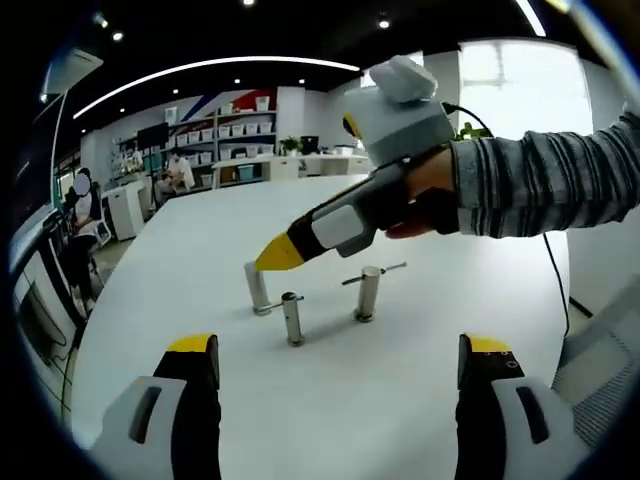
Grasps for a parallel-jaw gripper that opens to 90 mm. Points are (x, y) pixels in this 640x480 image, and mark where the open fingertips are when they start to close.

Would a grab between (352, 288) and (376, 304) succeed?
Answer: Yes

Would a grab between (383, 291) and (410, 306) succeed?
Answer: No

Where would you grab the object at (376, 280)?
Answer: [[353, 289], [383, 298]]

